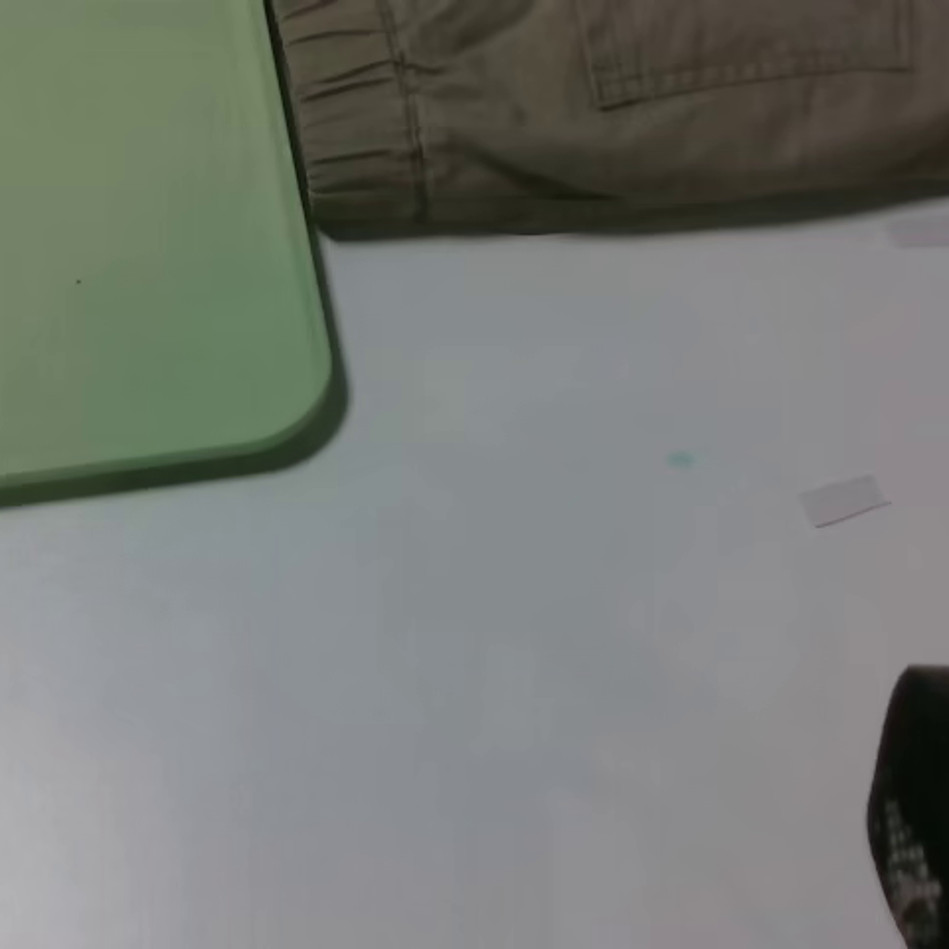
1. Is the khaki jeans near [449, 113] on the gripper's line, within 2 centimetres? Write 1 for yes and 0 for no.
0
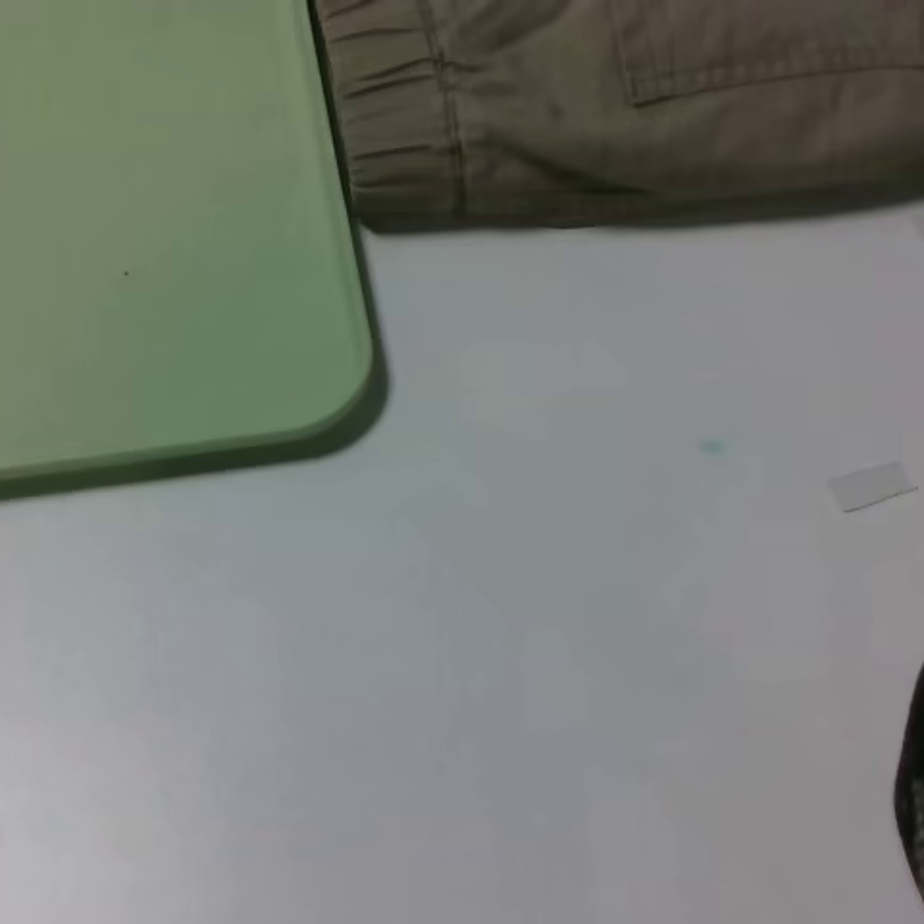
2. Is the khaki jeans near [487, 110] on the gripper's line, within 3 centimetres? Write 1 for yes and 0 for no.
0
